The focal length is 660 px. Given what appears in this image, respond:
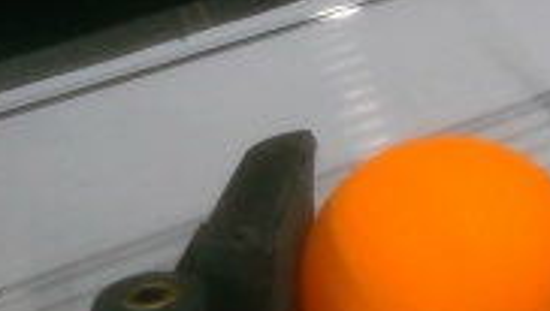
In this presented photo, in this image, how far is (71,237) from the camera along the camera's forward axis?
0.24 m

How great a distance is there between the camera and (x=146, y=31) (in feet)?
4.37

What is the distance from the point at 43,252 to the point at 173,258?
0.04 meters

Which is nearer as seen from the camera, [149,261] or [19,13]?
[149,261]

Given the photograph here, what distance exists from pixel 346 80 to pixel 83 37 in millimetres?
1113

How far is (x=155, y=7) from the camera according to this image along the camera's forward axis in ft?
3.97

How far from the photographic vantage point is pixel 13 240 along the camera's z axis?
0.773 ft

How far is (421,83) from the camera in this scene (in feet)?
0.79

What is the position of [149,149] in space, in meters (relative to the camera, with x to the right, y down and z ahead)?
(-0.040, -0.002, 0.225)

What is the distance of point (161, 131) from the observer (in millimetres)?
221

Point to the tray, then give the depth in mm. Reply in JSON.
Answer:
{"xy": [194, 122], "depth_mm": 223}

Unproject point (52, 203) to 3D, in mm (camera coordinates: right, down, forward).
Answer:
(-71, 16, 229)

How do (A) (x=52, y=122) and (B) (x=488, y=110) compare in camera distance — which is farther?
(B) (x=488, y=110)

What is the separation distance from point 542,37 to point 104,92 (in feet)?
0.52

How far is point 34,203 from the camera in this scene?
22.7cm

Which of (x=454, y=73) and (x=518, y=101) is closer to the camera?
(x=454, y=73)

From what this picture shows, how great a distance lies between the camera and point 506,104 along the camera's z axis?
0.864ft

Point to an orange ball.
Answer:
[448,306]

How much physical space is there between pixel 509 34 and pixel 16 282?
0.652 feet
